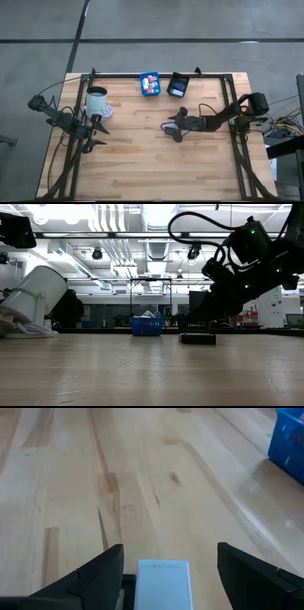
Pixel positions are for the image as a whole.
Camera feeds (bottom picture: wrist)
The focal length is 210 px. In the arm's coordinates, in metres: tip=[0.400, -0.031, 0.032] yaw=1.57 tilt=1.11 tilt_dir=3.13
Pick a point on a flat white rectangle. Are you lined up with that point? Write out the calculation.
Flat white rectangle: pixel (163, 597)
Going straight down, the gripper lands at: (170, 581)
Offset right in the picture ≈ -0.005 m
Offset up in the picture ≈ -0.010 m
Picture right, in the arm's axes = (cos(yaw), sin(yaw)) = (cos(1.57), sin(1.57)) = (0.001, 1.000)
Picture up, in the arm's axes = (-sin(yaw), cos(yaw)) = (-1.000, 0.001)
Move = offset right · picture right + offset up · picture up = -0.005 · (0.001, 1.000) + (-0.010) · (-1.000, 0.001) = (0.010, -0.005) m
New position = tip + move = (0.400, -0.031) + (0.010, -0.005) = (0.410, -0.036) m
Length of the move = √(0.010² + (-0.005)²) = 0.011 m
Lined up (within 0.02 m)? 0.011 < 0.02, so yes
